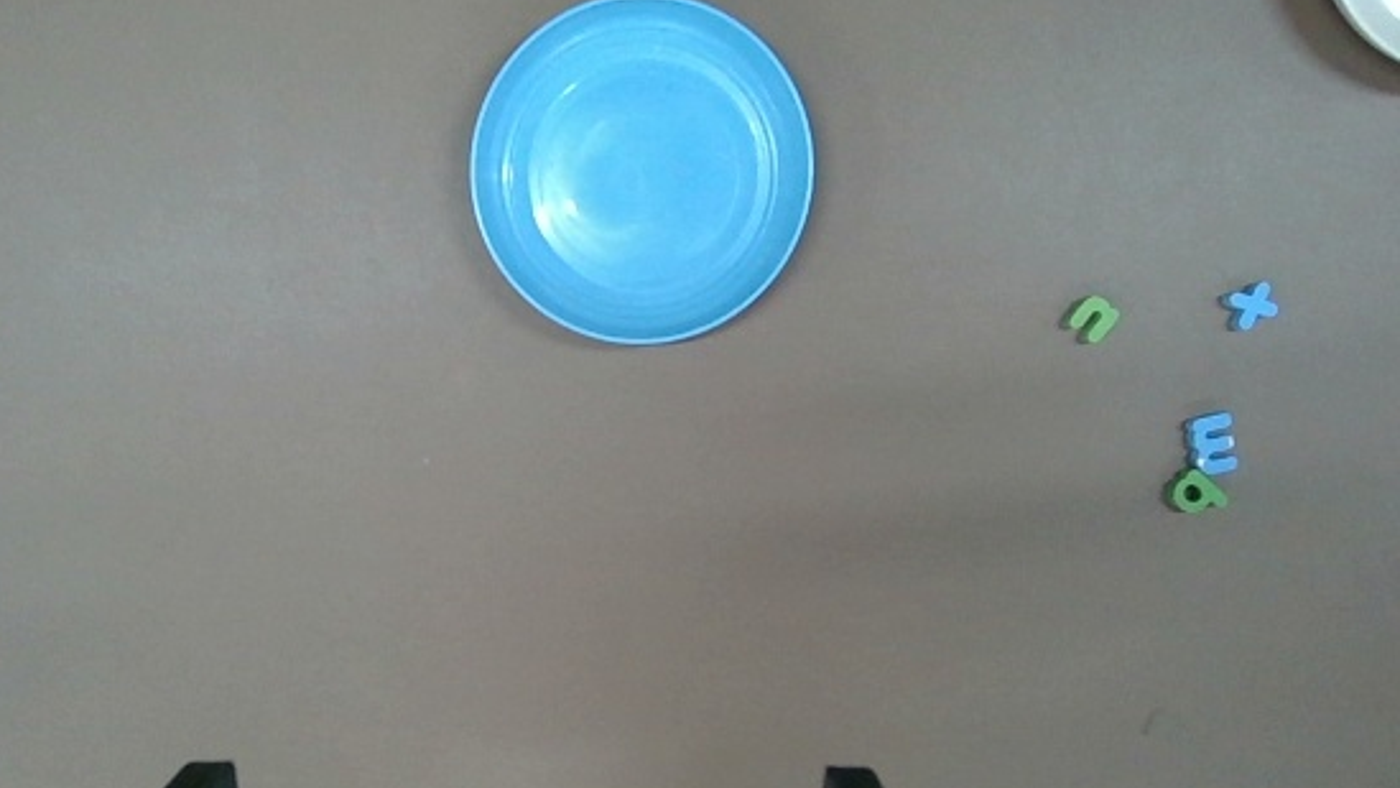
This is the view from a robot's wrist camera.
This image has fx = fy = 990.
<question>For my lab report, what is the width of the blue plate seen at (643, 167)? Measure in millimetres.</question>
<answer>Roughly 200 mm</answer>
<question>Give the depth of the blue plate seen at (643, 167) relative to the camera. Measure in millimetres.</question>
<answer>Roughly 591 mm</answer>
